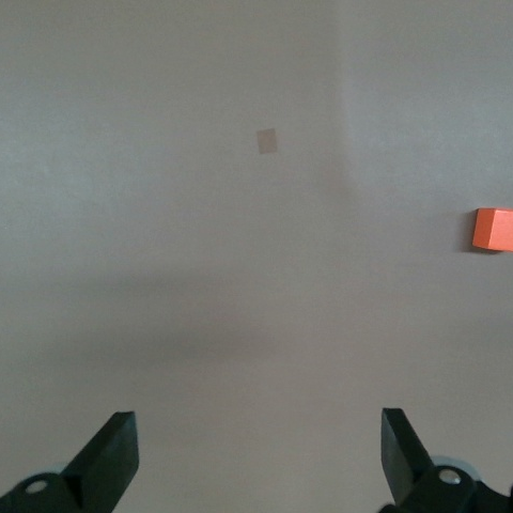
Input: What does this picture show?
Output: It shows a mostly empty grey surface with an orange-red block at the right edge and two black gripper fingers at the bottom.
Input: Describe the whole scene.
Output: A robot gripper's two dark fingers reach in from the bottom corners over a plain grey surface. A bright block sits at the right edge, casting a small shadow, and a small faint brownish square patch is visible above the middle. The rest of the surface is bare.
Input: How far is it, along the gripper's heading, from the fingertips to the orange cube seen at (503,230), in inches?
Output: Around 13.0 inches forward.
Input: does the tool need to go right to center on the orange cube seen at (503,230)
Output: yes
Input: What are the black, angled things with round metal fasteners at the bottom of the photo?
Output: They are the fingers of a gripper.
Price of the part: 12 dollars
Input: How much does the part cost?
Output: The part costs 12 dollars.
